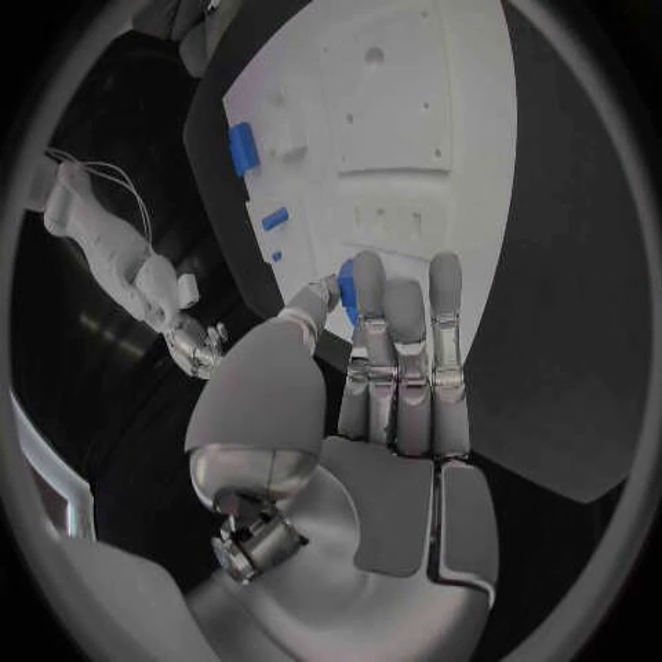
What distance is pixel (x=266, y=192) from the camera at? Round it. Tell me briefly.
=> Pixel (x=266, y=192) sits 25 cm from the camera.
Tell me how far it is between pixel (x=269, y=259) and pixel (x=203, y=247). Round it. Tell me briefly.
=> Going straight from pixel (x=269, y=259) to pixel (x=203, y=247) covers 109 cm.
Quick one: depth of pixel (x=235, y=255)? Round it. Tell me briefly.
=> The z-distance from the camera to pixel (x=235, y=255) is 51 cm.
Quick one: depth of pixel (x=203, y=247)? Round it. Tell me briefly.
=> From the viewpoint of this photo, pixel (x=203, y=247) is 103 cm away.
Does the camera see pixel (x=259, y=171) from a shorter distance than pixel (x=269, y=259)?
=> Yes
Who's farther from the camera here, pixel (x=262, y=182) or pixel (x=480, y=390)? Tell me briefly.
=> Out of pixel (x=262, y=182) and pixel (x=480, y=390), the one further from the camera is pixel (x=262, y=182).
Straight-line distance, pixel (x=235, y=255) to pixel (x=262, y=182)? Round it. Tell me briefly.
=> Measured in 3D, the distance from pixel (x=235, y=255) to pixel (x=262, y=182) is 32 cm.
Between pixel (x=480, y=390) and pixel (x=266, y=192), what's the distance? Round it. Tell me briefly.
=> The real-world distance between pixel (x=480, y=390) and pixel (x=266, y=192) is approximately 40 cm.
